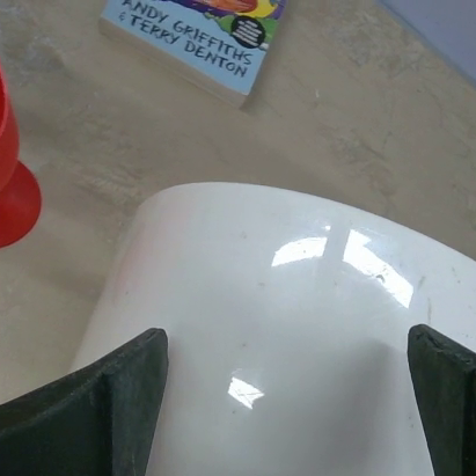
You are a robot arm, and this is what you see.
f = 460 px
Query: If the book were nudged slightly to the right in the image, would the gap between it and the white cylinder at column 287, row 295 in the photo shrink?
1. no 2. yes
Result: 2.
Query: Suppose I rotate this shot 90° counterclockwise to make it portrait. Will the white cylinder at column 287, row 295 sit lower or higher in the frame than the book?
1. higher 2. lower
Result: 1.
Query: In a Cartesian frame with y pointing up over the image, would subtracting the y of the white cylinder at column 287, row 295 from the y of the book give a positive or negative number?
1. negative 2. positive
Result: 2.
